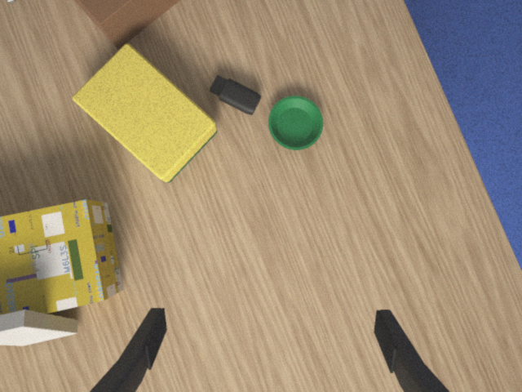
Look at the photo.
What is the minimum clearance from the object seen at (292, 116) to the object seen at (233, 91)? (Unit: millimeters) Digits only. 15
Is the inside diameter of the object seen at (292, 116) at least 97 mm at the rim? Nope.
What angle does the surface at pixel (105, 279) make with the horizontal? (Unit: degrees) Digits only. 90
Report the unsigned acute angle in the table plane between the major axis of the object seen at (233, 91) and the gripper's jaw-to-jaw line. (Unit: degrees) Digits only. 26
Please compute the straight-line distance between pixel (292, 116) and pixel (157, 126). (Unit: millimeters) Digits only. 130
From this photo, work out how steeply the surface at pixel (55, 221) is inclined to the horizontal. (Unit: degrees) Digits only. 0
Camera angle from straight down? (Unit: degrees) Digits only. 6
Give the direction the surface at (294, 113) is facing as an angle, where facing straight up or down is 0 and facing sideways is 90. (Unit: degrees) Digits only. 0
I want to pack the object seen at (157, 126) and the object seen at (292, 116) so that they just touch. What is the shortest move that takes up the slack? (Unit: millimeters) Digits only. 50
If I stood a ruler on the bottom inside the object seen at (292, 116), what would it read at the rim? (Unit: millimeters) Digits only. 7
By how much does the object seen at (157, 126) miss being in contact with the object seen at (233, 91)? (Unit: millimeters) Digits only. 22
